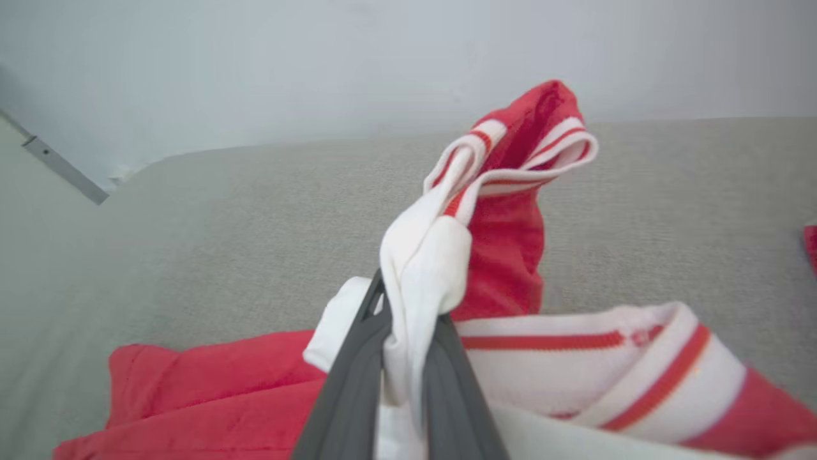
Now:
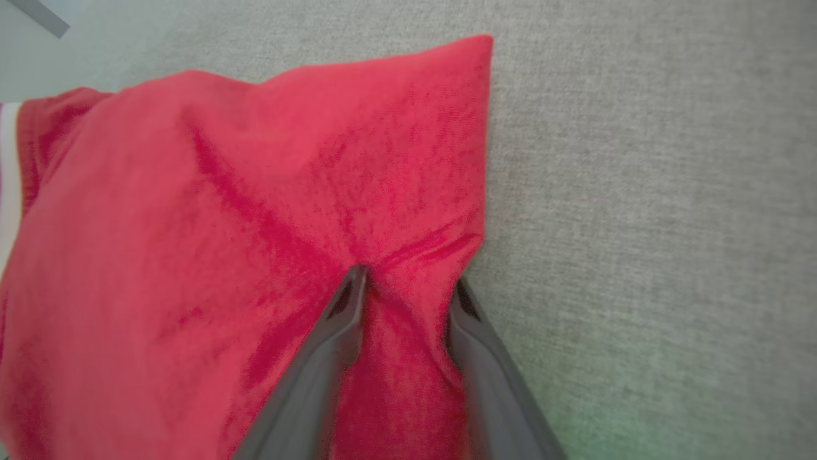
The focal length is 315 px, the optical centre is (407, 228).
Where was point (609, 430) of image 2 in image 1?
out of view
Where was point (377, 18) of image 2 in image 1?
[328, 267]
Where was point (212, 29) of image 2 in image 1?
[229, 259]
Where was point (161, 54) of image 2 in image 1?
[191, 270]
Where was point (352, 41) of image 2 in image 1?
[314, 281]
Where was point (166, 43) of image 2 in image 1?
[196, 261]
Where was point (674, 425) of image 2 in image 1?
out of view
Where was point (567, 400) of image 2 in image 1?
out of view
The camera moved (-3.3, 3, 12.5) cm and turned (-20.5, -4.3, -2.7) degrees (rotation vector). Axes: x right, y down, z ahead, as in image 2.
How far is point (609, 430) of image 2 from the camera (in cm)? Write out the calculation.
In image 1: out of view, so can't triangulate
Depth ≈ 7.9 cm
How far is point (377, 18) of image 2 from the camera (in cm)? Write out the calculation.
In image 1: (328, 267)
Lens distortion: small
Corrected for the turn = (328, 267) rotated by (20.5, 4.3, 2.7) degrees = (352, 150)
Disparity in y = 150 - 18 = 132 px
Pixels from centre = 150 - 228 = -78 px
Depth = (focal length * move down - pixels from centre * move ahead) / disparity = (315 * 3 - (-78) * 12.5) / 132 = (945 - (-975)) / 132 = 1920 / 132 = 14.5 cm
